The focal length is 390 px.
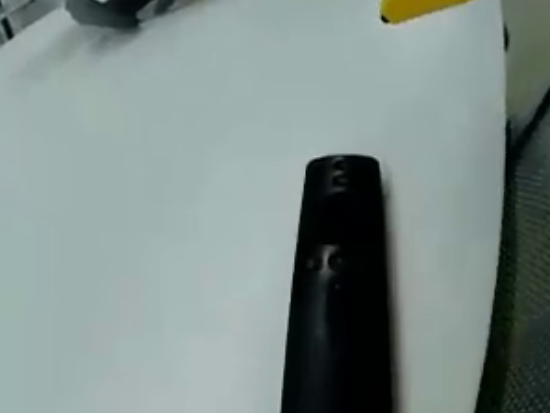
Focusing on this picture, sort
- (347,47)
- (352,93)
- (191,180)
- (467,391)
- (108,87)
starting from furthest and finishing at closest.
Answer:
1. (108,87)
2. (347,47)
3. (352,93)
4. (191,180)
5. (467,391)

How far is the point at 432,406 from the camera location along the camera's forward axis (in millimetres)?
117

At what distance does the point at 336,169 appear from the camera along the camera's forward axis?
0.574ft

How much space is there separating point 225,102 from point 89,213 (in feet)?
0.40

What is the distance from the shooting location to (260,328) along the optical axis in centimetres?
15.3

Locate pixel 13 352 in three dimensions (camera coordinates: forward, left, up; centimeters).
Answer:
(16.5, 14.4, -7.1)

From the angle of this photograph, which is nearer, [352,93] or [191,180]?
[191,180]

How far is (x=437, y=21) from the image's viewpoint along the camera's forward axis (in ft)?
1.13

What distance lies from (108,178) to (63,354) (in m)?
0.12

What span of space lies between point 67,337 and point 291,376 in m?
0.12

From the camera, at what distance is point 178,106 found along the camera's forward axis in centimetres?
28.9

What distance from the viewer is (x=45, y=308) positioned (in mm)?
181

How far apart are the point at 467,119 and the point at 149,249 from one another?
0.20m

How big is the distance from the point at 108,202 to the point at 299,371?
165mm

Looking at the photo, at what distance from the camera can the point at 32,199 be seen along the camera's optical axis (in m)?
0.25

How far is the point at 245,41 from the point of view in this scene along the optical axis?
1.180ft

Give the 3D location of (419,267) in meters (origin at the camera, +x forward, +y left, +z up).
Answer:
(0.158, -0.061, -0.026)

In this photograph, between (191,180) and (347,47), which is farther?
(347,47)

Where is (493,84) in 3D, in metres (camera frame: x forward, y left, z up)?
(0.250, -0.158, 0.096)

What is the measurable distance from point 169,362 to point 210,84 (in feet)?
0.74

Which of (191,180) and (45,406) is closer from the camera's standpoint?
(45,406)

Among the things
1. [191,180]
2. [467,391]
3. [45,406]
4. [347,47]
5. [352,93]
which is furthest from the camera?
[347,47]

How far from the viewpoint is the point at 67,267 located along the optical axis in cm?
19.7
